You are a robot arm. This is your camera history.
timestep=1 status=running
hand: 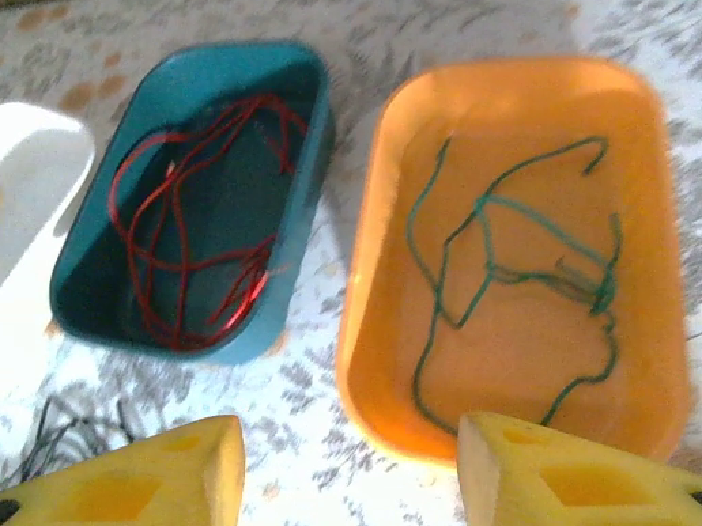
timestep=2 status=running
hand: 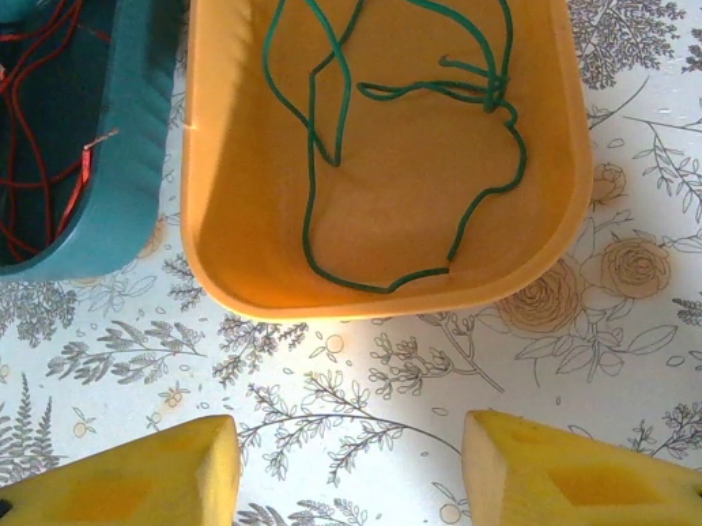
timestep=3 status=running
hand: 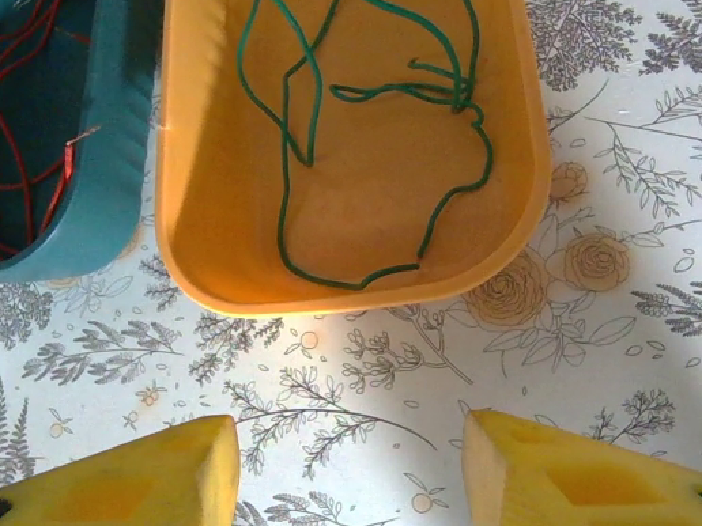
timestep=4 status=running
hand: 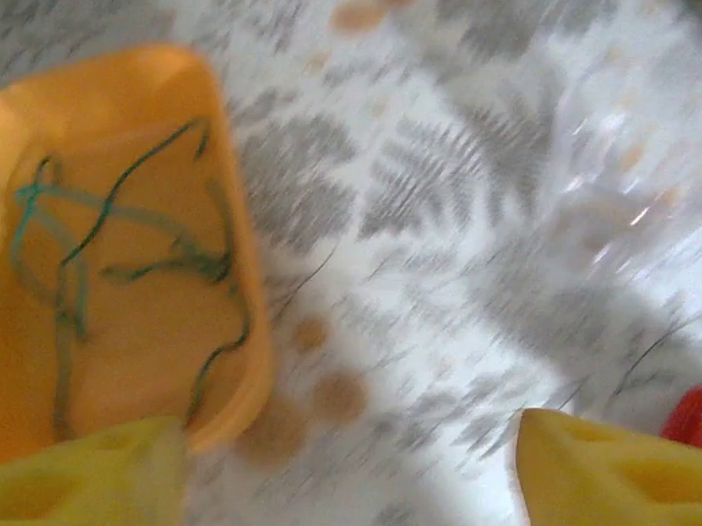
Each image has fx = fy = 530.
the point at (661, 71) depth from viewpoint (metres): 0.346
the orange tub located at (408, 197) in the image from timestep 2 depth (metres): 0.261
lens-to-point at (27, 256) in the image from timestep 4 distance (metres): 0.327
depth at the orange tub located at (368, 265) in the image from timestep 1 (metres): 0.312
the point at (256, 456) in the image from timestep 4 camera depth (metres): 0.272
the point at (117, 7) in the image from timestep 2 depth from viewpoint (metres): 0.268
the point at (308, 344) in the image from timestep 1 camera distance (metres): 0.360
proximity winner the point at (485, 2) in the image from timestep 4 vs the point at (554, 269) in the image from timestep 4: point at (554, 269) in the image from timestep 4
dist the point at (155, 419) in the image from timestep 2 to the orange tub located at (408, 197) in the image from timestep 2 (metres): 0.178
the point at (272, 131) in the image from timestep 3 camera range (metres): 0.293
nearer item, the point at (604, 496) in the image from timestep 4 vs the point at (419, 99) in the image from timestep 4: point at (604, 496) in the image from timestep 4
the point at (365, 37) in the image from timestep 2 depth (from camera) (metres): 0.288
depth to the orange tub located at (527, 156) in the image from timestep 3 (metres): 0.196
